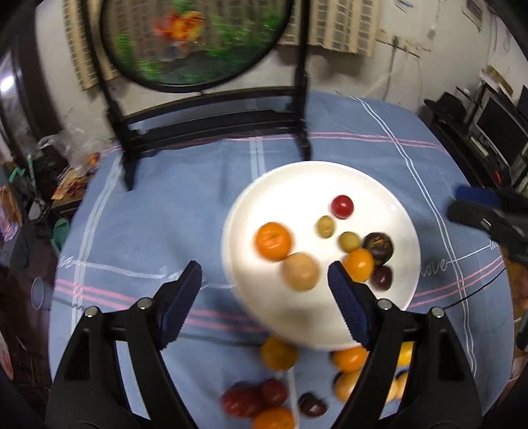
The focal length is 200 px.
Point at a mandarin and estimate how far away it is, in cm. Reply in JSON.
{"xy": [273, 240], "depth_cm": 21.6}
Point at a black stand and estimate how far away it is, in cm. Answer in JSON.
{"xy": [211, 119], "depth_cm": 33.6}
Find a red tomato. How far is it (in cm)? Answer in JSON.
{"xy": [342, 207], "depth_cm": 25.6}
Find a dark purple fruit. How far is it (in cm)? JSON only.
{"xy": [379, 244], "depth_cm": 22.0}
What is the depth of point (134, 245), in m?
0.250
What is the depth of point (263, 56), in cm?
25.1
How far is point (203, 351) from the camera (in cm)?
17.9
